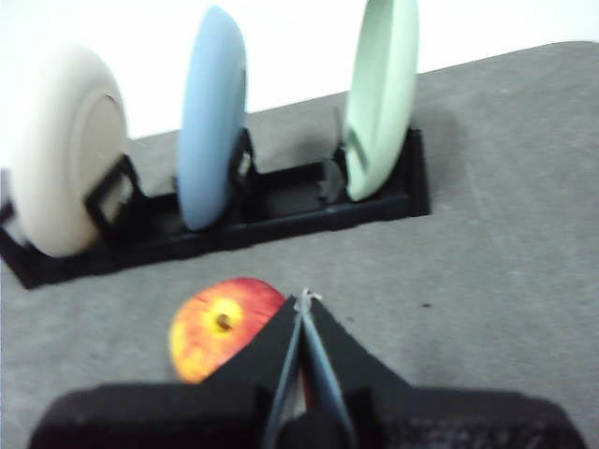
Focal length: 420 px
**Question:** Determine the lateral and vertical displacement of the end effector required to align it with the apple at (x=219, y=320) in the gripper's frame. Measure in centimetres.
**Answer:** Move the gripper 4.8 cm left and 6.1 cm down.

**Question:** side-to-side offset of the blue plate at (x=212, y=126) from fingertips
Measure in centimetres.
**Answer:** Maybe 6.9 cm left.

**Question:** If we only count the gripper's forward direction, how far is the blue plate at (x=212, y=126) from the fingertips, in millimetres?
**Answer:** Estimated 202 mm.

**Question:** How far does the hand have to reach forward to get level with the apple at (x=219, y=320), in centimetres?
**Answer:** I'd say 8.2 cm.

